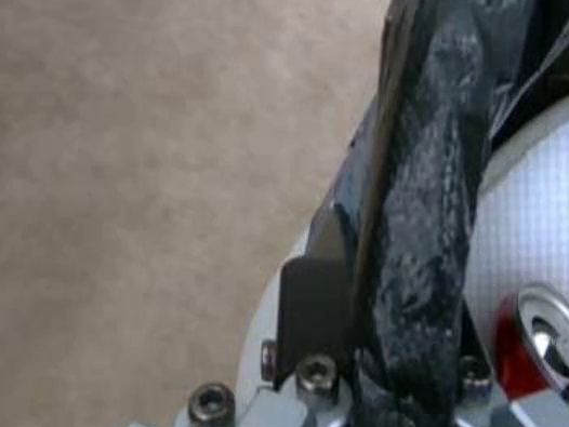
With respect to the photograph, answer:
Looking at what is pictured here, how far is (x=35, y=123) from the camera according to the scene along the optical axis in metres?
0.490

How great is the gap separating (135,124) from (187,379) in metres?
0.197

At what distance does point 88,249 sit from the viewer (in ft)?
1.501

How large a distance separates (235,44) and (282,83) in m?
0.065

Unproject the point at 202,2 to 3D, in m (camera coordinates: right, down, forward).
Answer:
(-0.093, -0.180, 0.621)

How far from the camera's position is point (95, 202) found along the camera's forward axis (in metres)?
0.476

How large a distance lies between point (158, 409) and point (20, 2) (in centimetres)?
33.6

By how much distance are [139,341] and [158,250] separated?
0.066 metres

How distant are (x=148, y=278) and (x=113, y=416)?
3.67 inches

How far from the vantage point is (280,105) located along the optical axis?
58.3cm

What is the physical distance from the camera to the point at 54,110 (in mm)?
502

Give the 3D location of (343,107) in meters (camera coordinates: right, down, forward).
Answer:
(0.068, -0.091, 0.613)

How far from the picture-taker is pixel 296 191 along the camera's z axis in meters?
0.543

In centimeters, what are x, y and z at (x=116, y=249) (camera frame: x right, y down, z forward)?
(-14.5, 2.4, 46.5)

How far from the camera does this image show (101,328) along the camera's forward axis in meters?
0.434

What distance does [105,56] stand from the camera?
54.6cm

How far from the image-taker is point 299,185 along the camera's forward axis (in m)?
0.547

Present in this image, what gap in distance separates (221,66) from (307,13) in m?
0.144
